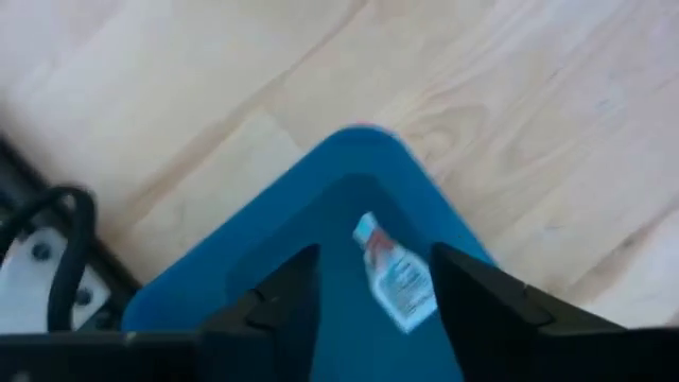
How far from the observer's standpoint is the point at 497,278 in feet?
0.259

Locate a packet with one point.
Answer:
[395,278]

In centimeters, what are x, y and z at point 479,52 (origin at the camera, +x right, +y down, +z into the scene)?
(7.2, -7.5, 18.0)

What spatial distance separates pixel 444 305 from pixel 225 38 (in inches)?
6.80

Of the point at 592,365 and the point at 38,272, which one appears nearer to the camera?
the point at 592,365

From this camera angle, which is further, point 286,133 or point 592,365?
point 286,133

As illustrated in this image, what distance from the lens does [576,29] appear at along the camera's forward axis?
0.178 metres

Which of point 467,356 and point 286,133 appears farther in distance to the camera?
point 286,133

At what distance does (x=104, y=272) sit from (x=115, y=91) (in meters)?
0.098

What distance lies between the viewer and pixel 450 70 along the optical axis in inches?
7.13

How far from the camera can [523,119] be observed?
180mm

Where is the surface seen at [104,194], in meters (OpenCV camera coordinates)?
(-0.133, 0.000, 0.191)

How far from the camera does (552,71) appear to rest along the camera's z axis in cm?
17.9

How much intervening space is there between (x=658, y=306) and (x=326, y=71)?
0.215 metres

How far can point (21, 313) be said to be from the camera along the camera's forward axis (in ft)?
0.549

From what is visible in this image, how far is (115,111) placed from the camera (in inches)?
7.45

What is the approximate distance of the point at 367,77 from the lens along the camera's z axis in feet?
0.601

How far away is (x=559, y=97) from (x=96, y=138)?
25.3 centimetres
